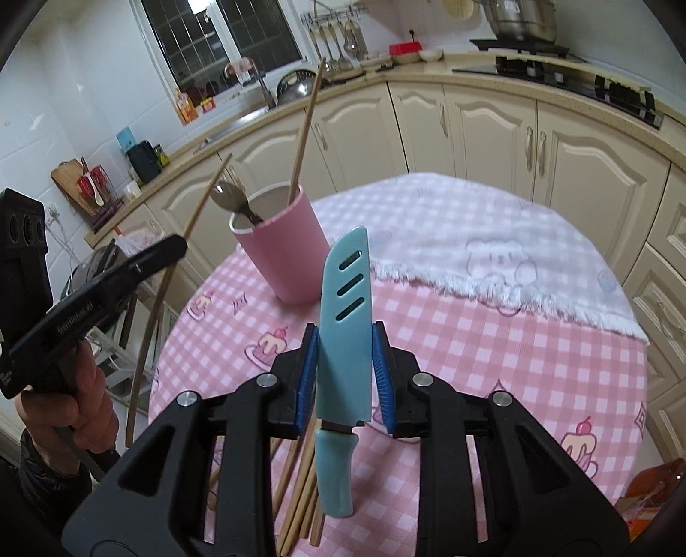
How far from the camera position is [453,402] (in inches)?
2.57

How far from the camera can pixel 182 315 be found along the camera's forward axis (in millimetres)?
340

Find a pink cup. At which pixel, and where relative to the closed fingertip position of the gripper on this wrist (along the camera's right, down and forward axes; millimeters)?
(285, 257), offset (-56, -42, 111)

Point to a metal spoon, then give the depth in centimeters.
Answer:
[230, 199], 25.2 centimeters

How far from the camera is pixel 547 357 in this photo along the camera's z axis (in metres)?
0.160

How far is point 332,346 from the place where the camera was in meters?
0.111

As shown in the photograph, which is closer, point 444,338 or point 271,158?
point 444,338

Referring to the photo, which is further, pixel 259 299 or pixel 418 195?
pixel 418 195

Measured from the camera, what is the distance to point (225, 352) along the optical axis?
0.880ft

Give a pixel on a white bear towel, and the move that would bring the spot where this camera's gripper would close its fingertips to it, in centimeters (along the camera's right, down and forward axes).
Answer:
(493,253), offset (15.4, -4.7, 11.8)

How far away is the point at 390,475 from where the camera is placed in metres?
0.143

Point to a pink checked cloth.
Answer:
[493, 364]

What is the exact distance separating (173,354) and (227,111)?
159.2 centimetres

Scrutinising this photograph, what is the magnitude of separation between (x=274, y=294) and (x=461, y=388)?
0.230 metres

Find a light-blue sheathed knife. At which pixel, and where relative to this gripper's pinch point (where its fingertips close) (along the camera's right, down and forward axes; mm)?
(345, 317), offset (-1, -13, -13)

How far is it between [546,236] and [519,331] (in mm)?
130

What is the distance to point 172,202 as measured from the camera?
1014 millimetres

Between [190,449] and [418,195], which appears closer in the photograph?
[190,449]

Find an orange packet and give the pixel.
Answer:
(644, 515)

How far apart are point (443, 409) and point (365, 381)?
48 millimetres

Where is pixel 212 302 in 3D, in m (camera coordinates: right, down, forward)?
(-0.187, 0.055, 0.338)

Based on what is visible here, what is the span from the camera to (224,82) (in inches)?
50.24

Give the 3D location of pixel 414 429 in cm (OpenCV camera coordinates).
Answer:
(2.0, 4.9, 6.5)
